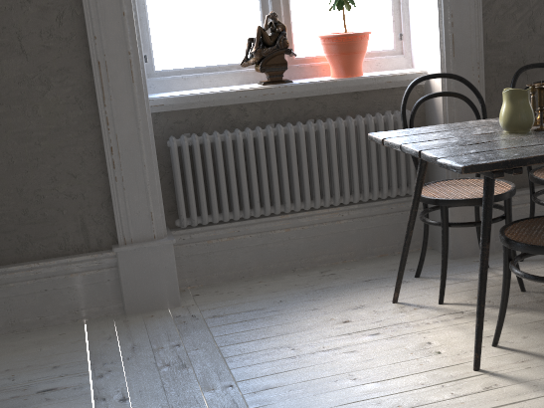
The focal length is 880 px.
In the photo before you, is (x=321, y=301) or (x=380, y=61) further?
(x=380, y=61)

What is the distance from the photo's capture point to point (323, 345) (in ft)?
10.9

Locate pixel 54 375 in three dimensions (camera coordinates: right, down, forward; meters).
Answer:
(-0.80, 0.63, 3.34)

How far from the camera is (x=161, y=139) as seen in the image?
4.09m

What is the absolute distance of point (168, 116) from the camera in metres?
4.08

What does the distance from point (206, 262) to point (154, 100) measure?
797 mm

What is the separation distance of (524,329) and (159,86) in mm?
2022

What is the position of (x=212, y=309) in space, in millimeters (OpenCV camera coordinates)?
(-258, 463, 3882)

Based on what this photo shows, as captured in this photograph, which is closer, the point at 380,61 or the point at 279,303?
the point at 279,303

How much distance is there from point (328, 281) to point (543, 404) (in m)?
1.58

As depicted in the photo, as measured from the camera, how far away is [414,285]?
3914mm

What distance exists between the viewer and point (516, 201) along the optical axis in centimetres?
427

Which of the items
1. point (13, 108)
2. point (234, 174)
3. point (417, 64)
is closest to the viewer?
point (13, 108)

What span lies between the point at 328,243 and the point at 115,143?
116 cm

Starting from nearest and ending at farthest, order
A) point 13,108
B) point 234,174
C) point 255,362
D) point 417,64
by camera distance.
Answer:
1. point 255,362
2. point 13,108
3. point 234,174
4. point 417,64

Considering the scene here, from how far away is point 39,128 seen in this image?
148 inches

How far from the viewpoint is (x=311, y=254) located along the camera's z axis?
4341 mm

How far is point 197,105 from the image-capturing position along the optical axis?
160 inches

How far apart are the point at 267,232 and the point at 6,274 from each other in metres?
1.18

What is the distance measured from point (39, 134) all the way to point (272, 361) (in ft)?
4.54

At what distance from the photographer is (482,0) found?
4.08 metres

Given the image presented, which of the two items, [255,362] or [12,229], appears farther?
[12,229]

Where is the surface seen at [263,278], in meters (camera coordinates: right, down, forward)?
(-0.04, 0.36, 4.26)
